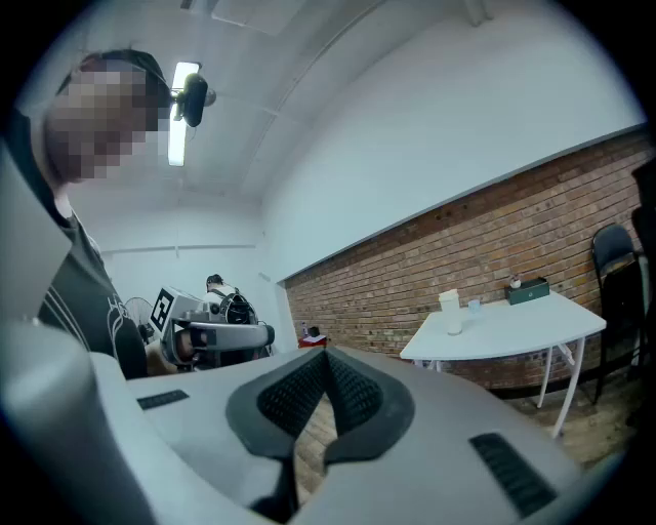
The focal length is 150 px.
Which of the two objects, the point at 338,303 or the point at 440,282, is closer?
the point at 440,282

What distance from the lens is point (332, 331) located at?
1731 millimetres

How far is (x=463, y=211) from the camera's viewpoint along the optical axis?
0.76 meters

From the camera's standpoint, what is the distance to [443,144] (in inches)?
26.43

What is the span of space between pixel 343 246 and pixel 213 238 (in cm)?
202.6

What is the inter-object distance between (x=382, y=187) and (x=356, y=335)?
1365 mm

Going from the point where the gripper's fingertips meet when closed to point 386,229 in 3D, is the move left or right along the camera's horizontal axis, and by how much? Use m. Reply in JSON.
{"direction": "right", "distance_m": 0.440}

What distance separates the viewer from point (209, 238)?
1.98 m

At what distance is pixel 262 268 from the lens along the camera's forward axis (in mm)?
2453

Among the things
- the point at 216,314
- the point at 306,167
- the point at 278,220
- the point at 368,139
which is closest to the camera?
the point at 216,314

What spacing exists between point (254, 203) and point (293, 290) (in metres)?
1.83

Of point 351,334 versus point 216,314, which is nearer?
point 216,314

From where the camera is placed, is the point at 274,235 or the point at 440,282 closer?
the point at 440,282

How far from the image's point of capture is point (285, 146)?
1799 mm

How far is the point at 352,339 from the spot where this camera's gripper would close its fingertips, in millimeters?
1601

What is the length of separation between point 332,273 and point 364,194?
867 mm

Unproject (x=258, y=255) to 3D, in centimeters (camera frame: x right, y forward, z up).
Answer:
(-116.7, 247.1, 20.6)

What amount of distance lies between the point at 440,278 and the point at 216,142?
280.5 cm

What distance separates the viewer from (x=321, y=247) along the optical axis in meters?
1.56

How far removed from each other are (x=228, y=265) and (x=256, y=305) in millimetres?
749

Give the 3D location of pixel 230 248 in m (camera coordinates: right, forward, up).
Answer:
(-1.532, 2.174, 0.304)

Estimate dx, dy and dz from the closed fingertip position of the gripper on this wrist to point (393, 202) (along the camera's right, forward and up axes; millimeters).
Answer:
(461, 877, 511)

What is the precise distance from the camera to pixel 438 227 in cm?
89.9

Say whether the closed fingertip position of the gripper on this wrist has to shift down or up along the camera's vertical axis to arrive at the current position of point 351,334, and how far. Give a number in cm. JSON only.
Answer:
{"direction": "down", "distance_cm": 64.5}

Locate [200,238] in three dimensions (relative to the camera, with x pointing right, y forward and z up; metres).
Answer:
(-1.889, 1.886, 0.440)

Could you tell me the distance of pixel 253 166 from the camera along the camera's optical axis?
199.0 cm

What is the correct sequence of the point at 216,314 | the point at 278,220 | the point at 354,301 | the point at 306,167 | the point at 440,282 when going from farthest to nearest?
the point at 278,220
the point at 306,167
the point at 354,301
the point at 440,282
the point at 216,314
